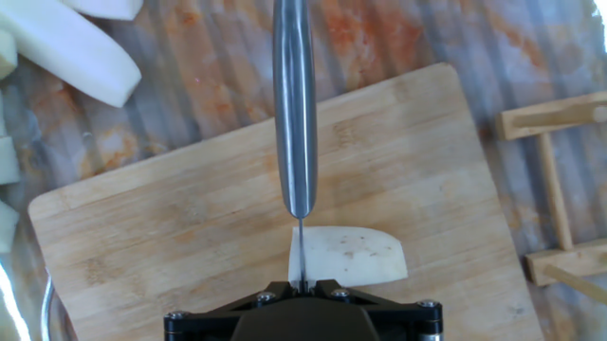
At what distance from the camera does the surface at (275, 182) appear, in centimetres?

32.3 cm

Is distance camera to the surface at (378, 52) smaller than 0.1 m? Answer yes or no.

No

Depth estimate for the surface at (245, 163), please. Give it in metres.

0.323 m

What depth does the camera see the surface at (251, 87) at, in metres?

0.338 m

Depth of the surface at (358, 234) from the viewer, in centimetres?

27.9 cm

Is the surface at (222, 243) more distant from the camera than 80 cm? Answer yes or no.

No

